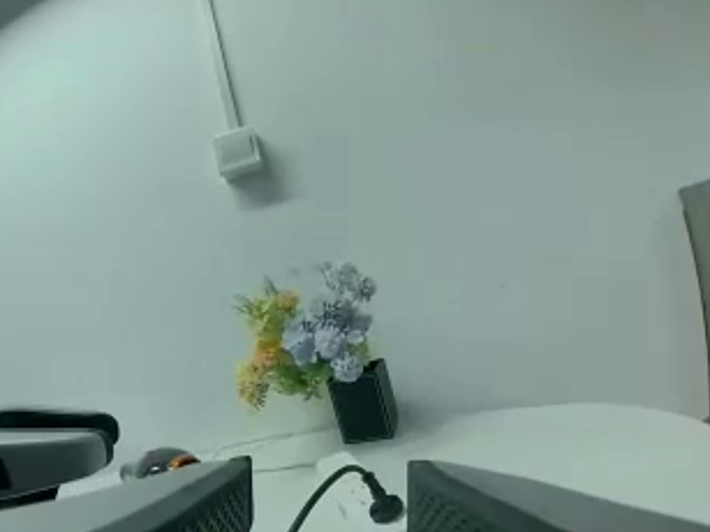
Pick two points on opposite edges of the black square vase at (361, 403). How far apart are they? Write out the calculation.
True size: about 10.7 cm
Edge pixels: (333, 411), (394, 396)
Size in the image = sqrt((394 - 333)^2 + (411 - 396)^2) = 63 px
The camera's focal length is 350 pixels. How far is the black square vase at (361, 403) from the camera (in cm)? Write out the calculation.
Depth = focal length * true size / size in the image = 350 * 10.7 / 63 = 59.4 cm
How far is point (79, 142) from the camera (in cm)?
74.4
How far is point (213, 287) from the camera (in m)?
0.71
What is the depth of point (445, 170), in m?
0.69
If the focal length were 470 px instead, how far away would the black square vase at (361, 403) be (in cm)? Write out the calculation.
Depth = focal length * true size / size in the image = 470 * 10.7 / 63 = 79.8 cm
